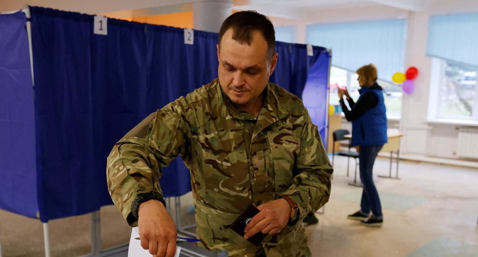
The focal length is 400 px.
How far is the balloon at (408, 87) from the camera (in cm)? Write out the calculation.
Edge pixels: (408, 79), (408, 94)
True size: about 28.0 cm
Apparent size = 94 - 79 = 15 px
Depth = focal length * true size / apparent size = 400 * 28.0 / 15 = 746.7 cm
